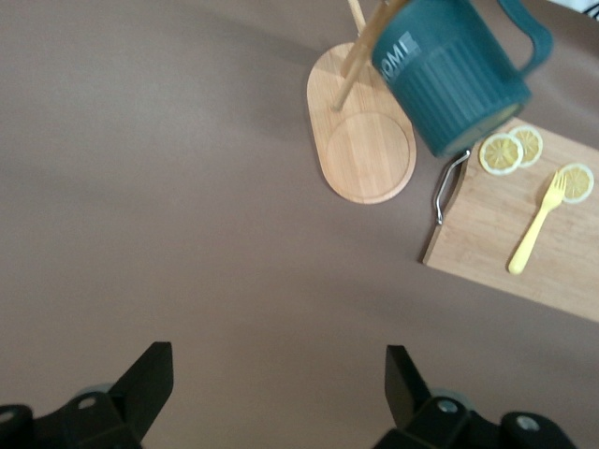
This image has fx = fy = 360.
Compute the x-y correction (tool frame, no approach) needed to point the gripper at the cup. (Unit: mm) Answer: Right by 105 mm, then up by 164 mm
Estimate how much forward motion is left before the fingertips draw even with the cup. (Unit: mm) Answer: 92 mm
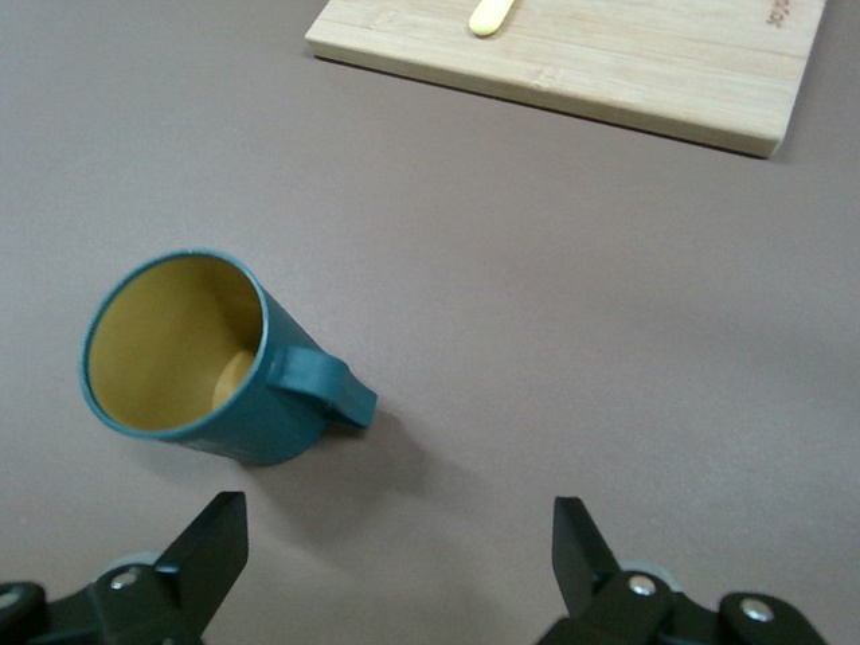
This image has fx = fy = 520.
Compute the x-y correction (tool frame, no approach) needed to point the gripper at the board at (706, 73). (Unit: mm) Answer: Right by 176 mm, then up by 204 mm
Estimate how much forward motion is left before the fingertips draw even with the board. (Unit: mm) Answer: 171 mm
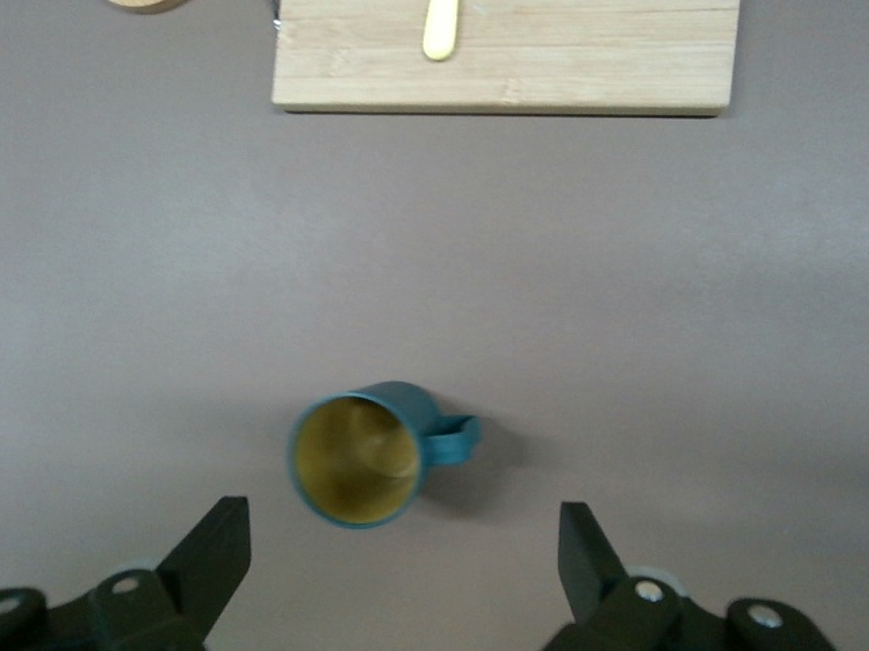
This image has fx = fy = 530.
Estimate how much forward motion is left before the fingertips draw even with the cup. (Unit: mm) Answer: 222 mm
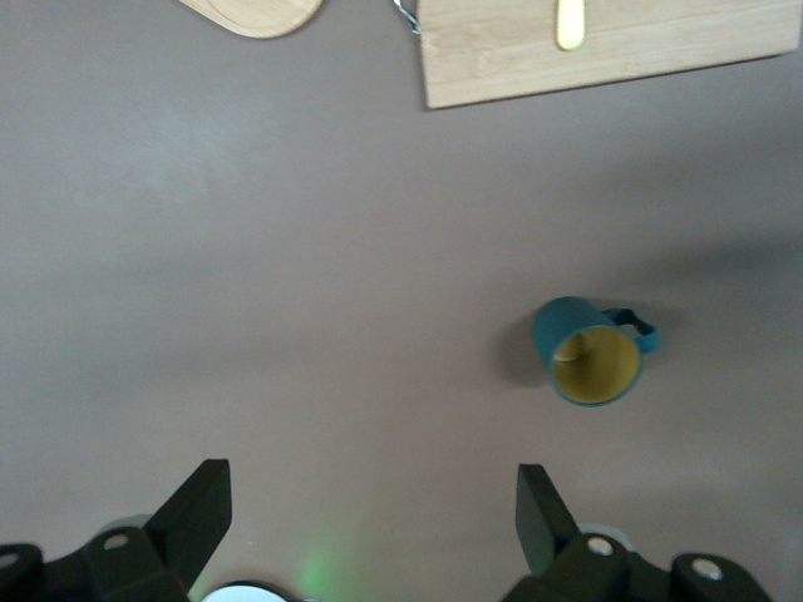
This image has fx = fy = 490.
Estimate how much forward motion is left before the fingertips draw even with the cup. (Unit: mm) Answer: 340 mm
